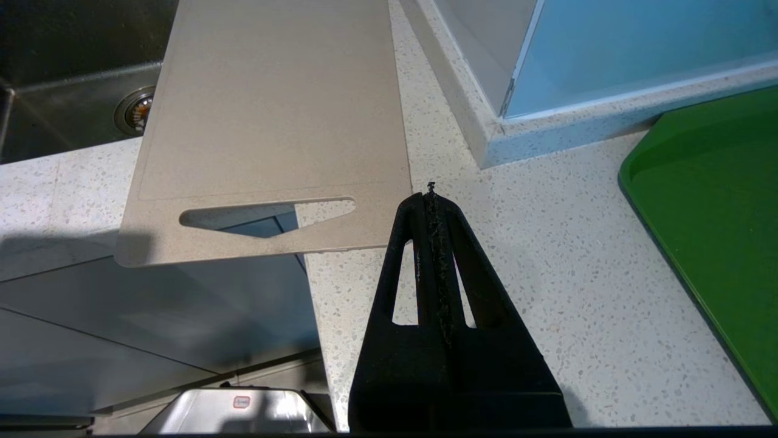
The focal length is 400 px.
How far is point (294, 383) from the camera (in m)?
1.019
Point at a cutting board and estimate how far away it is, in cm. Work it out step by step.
Position in the image: (274, 129)
Endpoints: (145, 134), (401, 114)
Size in the image = √((401 − 145)² + (134 − 114)²) = 257 px
Physical size ≈ 24.4 cm
Distance from the camera = focal length × physical size ÷ size in the image = 400 × 24.4 ÷ 257 = 38.0 cm
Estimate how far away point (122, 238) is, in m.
0.327
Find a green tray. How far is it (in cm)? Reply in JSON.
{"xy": [698, 175], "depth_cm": 34.8}
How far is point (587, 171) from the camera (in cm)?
34.9
